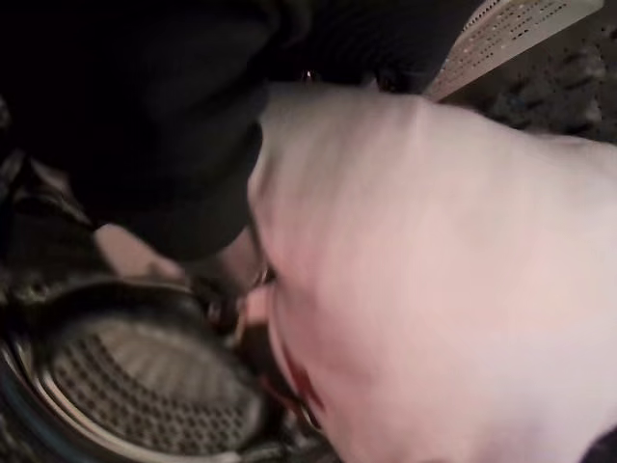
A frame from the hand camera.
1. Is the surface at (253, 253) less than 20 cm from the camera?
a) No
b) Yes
b
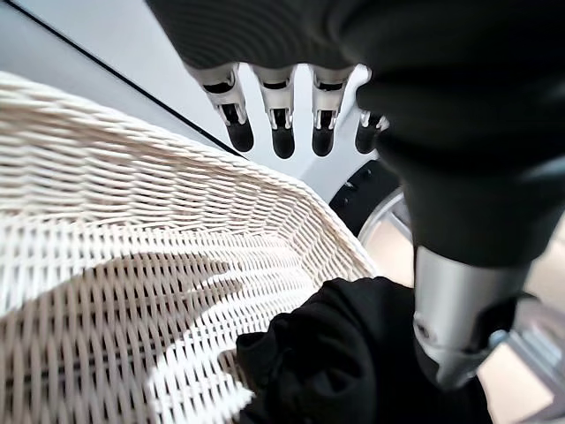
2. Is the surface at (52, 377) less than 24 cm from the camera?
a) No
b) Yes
b
